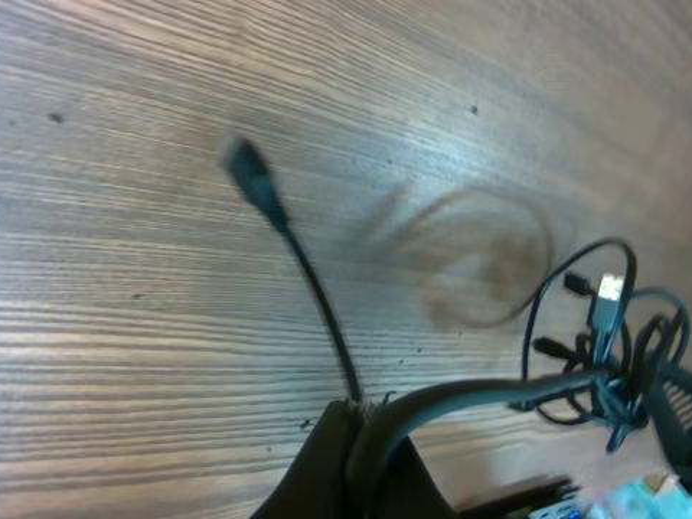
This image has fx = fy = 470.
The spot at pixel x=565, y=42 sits 30.5 cm from the camera.
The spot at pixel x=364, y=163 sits 26.7 cm from the camera.
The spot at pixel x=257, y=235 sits 25.4 cm from the camera.
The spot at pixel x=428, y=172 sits 29.3 cm from the camera.
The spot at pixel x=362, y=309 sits 31.2 cm from the camera.
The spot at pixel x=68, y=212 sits 20.6 cm from the camera.
